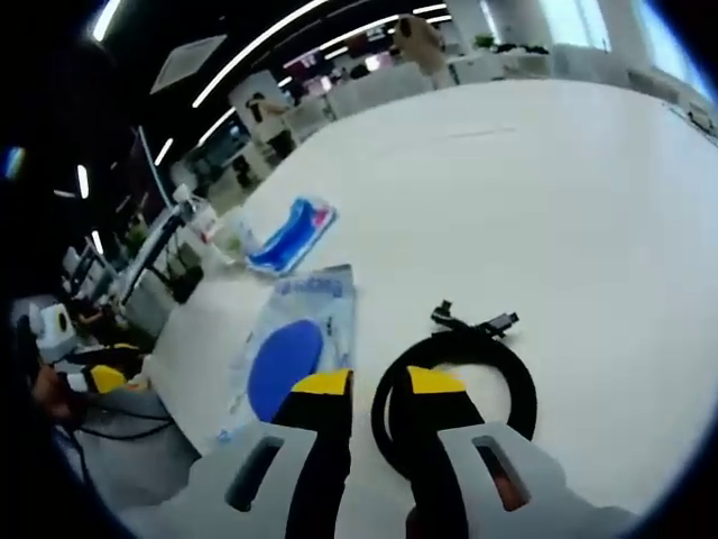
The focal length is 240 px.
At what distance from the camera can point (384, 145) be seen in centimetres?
46.1

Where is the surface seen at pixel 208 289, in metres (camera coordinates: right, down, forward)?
(-0.312, 0.049, 0.378)

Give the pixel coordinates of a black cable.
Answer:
(522, 391)

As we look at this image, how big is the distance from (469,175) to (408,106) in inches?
22.71

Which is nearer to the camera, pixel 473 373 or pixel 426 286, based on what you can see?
pixel 473 373

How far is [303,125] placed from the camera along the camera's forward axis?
8.325 feet

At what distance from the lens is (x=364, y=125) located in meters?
0.684

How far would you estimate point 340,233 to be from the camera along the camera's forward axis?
30.1cm

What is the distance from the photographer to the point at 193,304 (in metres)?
0.369

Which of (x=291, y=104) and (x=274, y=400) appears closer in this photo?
(x=274, y=400)

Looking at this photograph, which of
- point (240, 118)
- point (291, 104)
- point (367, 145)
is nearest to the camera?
point (367, 145)

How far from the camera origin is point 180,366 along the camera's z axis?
0.265 m

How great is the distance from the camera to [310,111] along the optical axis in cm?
244.7

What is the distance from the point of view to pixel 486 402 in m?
0.117

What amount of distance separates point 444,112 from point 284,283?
545 mm

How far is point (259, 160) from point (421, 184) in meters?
4.104

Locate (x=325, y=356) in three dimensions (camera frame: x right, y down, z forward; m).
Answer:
(-0.037, 0.076, 0.182)

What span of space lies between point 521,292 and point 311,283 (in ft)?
0.612
